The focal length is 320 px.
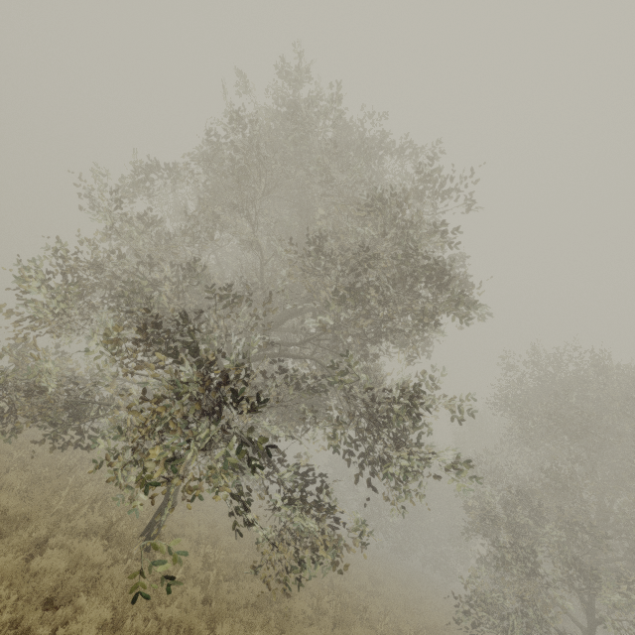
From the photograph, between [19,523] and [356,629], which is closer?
[19,523]

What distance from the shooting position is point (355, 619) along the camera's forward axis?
1043cm

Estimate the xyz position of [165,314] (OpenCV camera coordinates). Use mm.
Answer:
(-4744, -108, 9891)

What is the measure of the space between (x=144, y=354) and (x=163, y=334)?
548mm

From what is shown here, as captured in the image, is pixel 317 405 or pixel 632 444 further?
pixel 632 444

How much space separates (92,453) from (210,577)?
29.1ft

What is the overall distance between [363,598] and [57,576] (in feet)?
40.0

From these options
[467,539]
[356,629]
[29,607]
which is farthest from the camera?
[467,539]

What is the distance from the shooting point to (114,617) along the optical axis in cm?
544

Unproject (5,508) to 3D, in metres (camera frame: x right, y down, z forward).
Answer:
(-6.35, 3.89, 6.46)

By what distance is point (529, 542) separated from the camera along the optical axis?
11.8 m

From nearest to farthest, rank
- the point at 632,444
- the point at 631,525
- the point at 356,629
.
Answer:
1. the point at 356,629
2. the point at 631,525
3. the point at 632,444

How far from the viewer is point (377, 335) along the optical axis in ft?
28.7

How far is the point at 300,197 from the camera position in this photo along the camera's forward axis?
40.2ft

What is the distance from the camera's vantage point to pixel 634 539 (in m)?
12.6

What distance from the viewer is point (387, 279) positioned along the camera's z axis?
7.06 meters

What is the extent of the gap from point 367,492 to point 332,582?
2177 centimetres

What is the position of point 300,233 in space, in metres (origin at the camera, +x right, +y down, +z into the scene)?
(-0.69, -3.33, 12.60)

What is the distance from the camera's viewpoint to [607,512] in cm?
1437

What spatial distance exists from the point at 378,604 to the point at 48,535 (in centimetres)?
1270

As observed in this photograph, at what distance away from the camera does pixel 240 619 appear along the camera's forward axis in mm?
7090

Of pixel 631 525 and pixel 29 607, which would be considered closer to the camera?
pixel 29 607
